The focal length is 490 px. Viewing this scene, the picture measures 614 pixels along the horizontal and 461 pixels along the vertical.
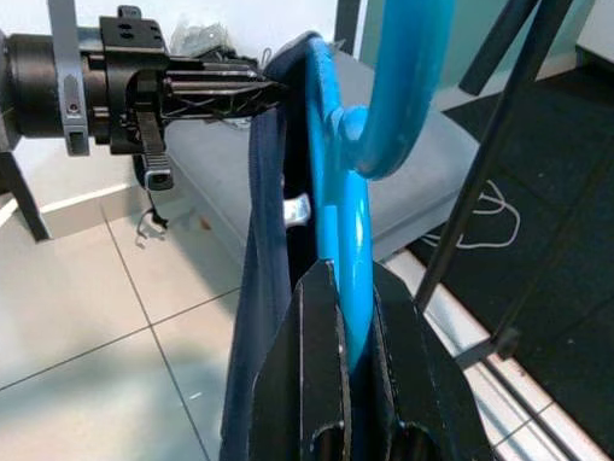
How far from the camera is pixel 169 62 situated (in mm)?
220

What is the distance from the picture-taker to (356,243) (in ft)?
0.287

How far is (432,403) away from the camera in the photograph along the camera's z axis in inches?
2.71

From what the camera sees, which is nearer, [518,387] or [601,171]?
[601,171]

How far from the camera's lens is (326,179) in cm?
10.3

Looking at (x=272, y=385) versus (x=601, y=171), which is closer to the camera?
(x=272, y=385)

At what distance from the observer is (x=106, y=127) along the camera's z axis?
0.749 feet

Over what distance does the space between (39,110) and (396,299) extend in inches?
7.93

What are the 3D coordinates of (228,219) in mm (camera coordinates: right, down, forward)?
(-130, -20, 794)

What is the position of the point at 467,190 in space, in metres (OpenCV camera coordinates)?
(0.146, -0.037, 0.443)

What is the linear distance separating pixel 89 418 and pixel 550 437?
2.817ft

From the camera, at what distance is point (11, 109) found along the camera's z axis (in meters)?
0.213

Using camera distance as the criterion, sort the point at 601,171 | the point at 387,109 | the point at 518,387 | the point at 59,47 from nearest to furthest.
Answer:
the point at 387,109
the point at 59,47
the point at 601,171
the point at 518,387

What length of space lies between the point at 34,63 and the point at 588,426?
1.072 m

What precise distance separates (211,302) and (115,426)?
31.0cm

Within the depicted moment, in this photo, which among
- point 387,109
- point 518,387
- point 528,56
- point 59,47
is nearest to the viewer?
point 387,109

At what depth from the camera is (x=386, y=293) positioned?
0.286ft

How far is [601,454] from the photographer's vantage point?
35.53 inches

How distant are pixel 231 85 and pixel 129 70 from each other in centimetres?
4.7

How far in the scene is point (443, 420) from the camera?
67 mm

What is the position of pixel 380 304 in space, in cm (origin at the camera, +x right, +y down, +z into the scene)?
(1.2, 1.3, 8.4)

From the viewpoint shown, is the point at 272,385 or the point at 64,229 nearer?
the point at 272,385

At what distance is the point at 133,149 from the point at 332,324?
193mm
